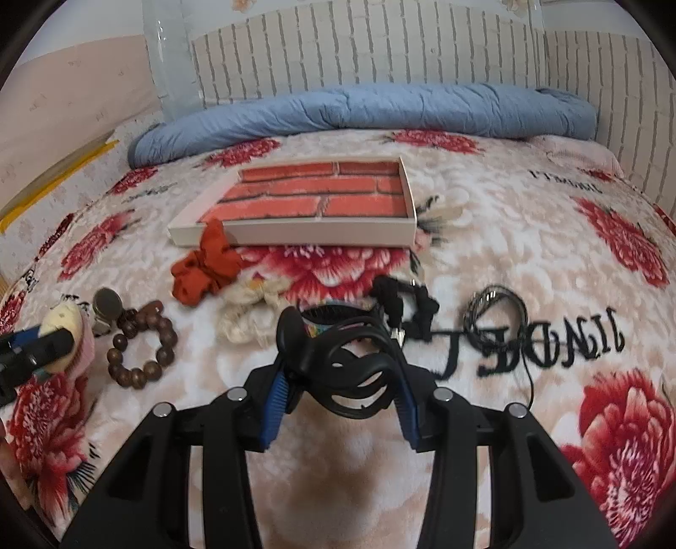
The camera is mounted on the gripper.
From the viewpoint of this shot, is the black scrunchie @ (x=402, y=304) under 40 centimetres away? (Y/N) Y
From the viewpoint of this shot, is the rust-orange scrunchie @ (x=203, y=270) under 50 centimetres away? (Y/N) Y
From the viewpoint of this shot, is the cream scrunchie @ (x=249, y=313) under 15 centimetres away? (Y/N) N
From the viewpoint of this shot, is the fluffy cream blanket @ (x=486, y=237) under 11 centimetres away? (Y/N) N
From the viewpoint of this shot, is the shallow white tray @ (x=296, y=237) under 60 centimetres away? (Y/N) Y
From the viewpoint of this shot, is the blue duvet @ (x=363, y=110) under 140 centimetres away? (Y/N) Y
